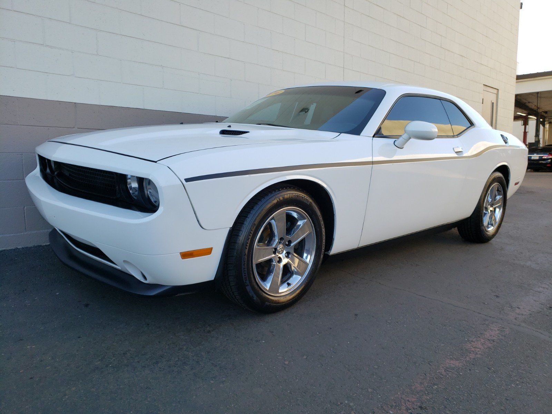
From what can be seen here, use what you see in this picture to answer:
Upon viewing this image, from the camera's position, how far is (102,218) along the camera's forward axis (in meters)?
2.18

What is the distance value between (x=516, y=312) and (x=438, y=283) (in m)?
0.60

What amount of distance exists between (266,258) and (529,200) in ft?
24.7

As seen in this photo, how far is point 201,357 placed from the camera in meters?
2.19

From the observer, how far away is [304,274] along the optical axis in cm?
281

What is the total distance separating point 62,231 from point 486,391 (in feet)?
7.84

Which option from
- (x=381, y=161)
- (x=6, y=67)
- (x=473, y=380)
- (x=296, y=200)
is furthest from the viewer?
(x=6, y=67)

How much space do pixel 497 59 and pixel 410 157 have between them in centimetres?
1136

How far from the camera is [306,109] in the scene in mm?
3502

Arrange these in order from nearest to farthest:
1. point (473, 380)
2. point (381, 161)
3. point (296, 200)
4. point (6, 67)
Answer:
point (473, 380) → point (296, 200) → point (381, 161) → point (6, 67)

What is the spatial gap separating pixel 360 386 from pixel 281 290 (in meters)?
0.85

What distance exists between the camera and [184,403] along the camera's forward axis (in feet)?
6.01

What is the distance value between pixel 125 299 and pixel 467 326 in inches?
84.0

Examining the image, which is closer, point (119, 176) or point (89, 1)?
point (119, 176)

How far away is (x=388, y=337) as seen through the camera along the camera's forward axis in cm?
247

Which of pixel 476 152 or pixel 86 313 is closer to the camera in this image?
pixel 86 313

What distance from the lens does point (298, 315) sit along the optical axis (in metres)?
2.71

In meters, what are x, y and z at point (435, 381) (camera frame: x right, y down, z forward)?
(0.74, 0.81, 2.05)

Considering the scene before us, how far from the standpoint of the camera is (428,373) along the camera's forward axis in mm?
2111

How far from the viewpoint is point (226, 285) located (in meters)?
2.43

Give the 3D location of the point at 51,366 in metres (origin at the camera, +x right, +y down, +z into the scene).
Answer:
(-1.06, 0.75, 2.08)

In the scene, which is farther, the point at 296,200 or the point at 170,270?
the point at 296,200

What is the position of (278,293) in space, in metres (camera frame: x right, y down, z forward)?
(0.02, 0.52, 2.68)
